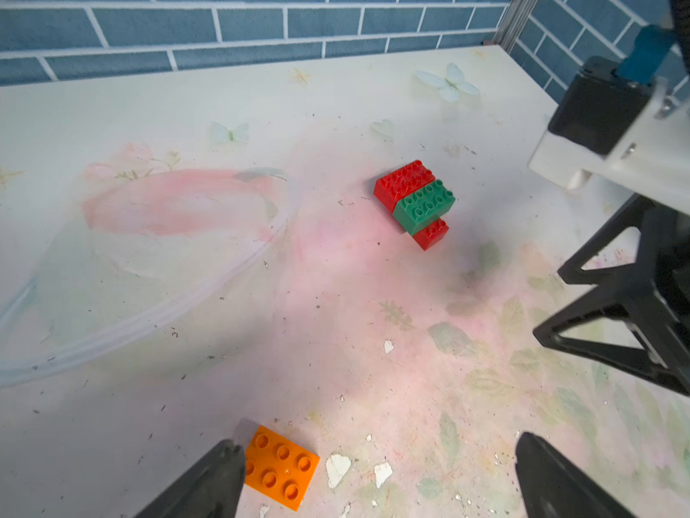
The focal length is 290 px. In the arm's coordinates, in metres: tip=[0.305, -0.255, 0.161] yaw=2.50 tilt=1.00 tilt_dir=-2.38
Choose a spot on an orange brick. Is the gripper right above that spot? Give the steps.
Orange brick: at (279, 467)
Spot straight below the gripper: (331, 446)
Offset right in the image ≈ -0.035 m
Offset up in the image ≈ -0.011 m
Image right, in the arm's axes = (cos(yaw), sin(yaw)) = (cos(2.50), sin(2.50)) = (-0.801, 0.598)
Image up, in the arm's axes = (-sin(yaw), cos(yaw)) = (-0.598, -0.801)
Move = offset right × image right + offset up × image up = -0.035 × (-0.801, 0.598) + (-0.011) × (-0.598, -0.801) = (0.035, -0.012) m
New position = tip + move = (0.305, -0.255) + (0.035, -0.012) = (0.340, -0.267) m
Distance to move = √(0.035² + (-0.012)²) = 0.037 m
Lined up (within 0.02 m)? 0.037 ≥ 0.02, so no
